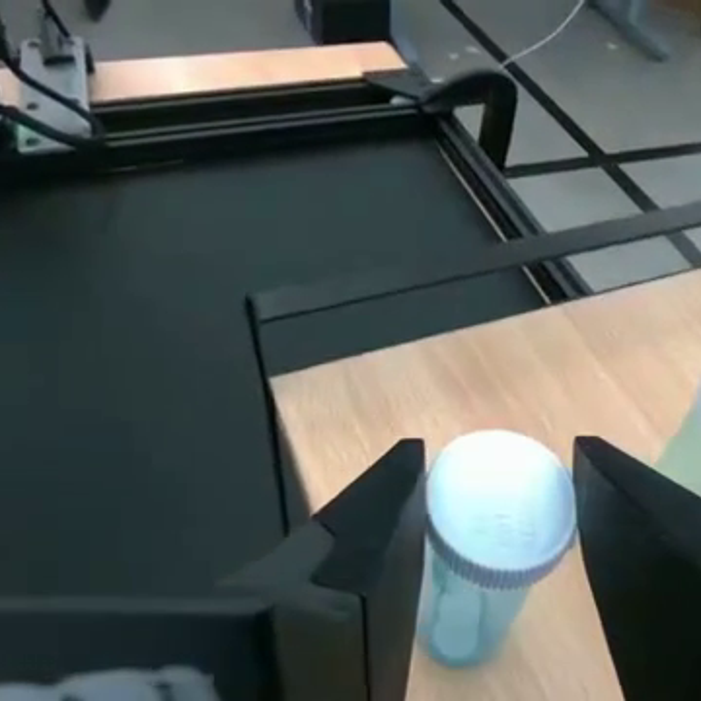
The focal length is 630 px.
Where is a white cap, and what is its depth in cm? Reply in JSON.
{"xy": [499, 478], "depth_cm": 10.5}
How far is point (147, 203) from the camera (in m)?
0.468
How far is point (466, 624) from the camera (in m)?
0.124
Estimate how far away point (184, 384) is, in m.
0.365
